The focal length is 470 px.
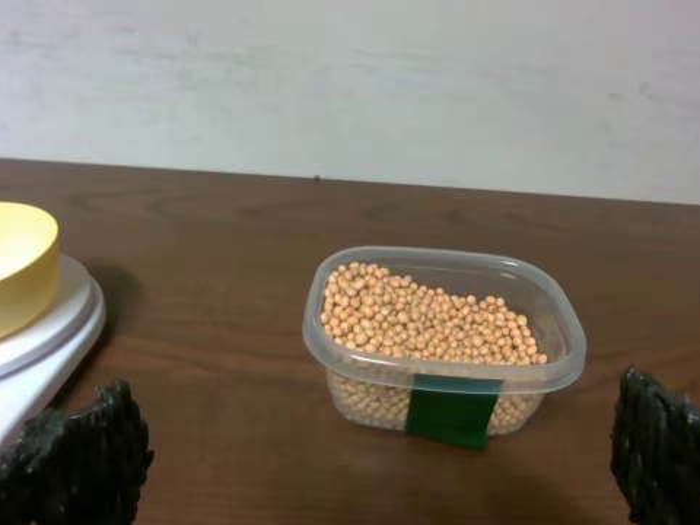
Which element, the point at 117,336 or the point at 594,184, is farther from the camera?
the point at 594,184

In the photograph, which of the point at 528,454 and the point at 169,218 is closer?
the point at 528,454

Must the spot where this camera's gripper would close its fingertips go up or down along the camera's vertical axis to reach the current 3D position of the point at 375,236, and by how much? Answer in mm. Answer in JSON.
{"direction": "up", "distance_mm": 61}

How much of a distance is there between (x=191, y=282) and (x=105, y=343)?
0.087 metres

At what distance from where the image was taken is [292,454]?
27.2 centimetres

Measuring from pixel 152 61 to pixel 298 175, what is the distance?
209 millimetres

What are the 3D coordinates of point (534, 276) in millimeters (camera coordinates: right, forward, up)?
(124, 313, -9)

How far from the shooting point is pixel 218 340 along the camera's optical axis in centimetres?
35.0

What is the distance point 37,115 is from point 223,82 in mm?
236

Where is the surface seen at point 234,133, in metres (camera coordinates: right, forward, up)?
(-0.142, 0.584, 0.158)

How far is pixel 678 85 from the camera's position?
53.4 cm

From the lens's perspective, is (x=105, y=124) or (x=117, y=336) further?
(x=105, y=124)

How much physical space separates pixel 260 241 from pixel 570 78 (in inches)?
15.71

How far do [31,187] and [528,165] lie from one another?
59.4 centimetres

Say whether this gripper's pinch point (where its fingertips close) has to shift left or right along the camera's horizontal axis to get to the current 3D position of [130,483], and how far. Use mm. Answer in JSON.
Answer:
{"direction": "left", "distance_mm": 46}

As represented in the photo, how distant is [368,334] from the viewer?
0.261 m

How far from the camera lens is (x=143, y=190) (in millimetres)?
559

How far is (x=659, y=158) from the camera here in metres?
0.579

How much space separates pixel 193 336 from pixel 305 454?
13.2 cm

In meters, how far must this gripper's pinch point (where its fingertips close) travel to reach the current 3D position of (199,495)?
0.196

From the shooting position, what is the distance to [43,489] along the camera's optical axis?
7.2cm

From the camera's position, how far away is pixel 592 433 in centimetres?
29.1

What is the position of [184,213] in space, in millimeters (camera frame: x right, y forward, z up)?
(-177, 515, 53)

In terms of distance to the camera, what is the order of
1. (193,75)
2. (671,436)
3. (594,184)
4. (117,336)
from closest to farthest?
(671,436), (117,336), (193,75), (594,184)

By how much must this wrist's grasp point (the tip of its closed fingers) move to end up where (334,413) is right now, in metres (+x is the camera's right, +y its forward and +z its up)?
(-0.013, 0.203, -0.060)

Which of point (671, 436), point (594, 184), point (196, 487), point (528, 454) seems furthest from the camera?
point (594, 184)

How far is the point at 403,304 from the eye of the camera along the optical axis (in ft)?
0.972
